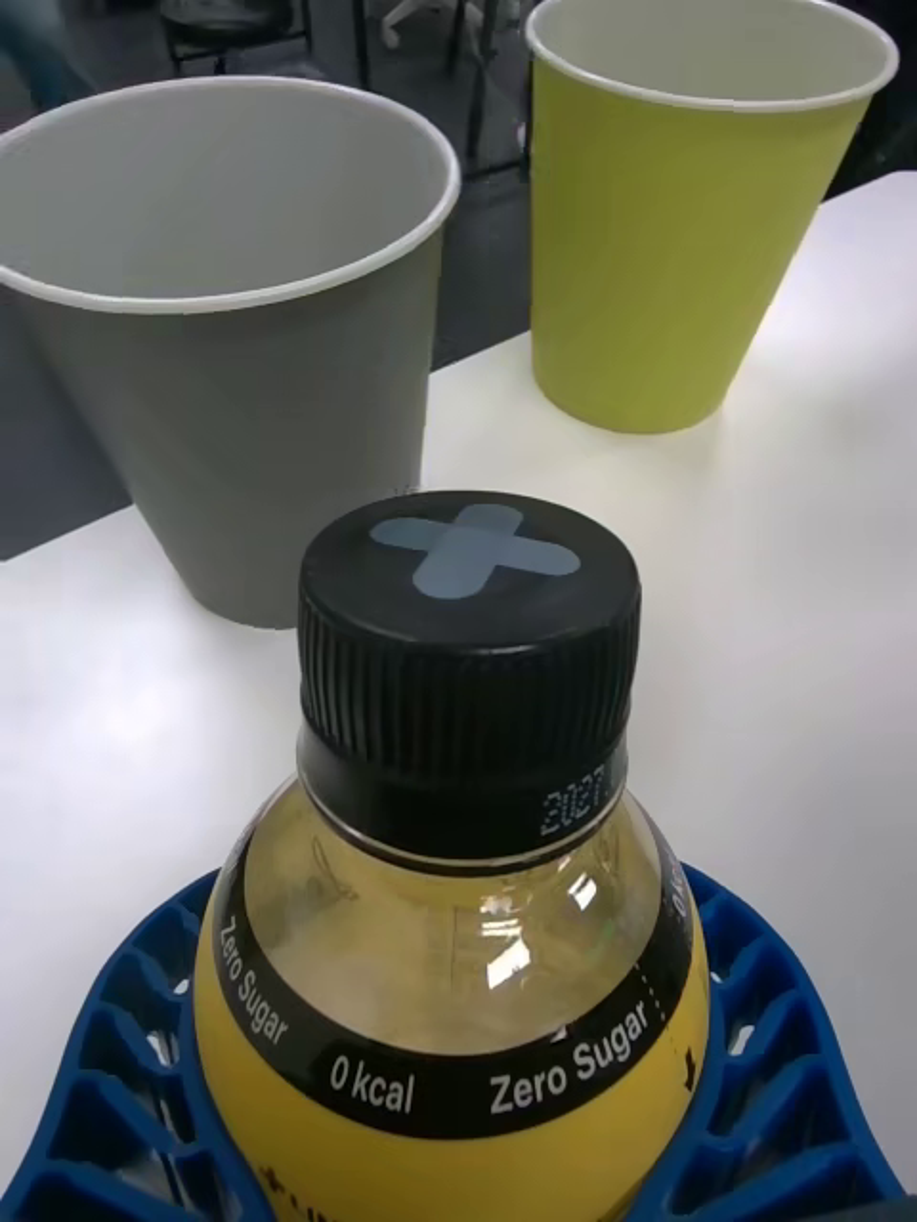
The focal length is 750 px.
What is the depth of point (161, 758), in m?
0.404
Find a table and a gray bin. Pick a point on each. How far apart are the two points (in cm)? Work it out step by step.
Table: pixel (803, 575), depth ≈ 48.9 cm
Gray bin: pixel (230, 344), depth ≈ 27.3 cm
Gap in the image plane ≈ 31.8 cm
Depth gap = 48.9 - 27.3 = 21.6 cm
Straight-line distance = sqrt(gap in the image plane^2 + depth gap^2) = sqrt(31.8^2 + 21.6^2) = 38.4 cm
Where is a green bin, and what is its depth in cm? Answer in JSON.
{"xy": [679, 210], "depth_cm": 41.6}
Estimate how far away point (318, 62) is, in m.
2.906
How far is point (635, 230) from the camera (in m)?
0.432
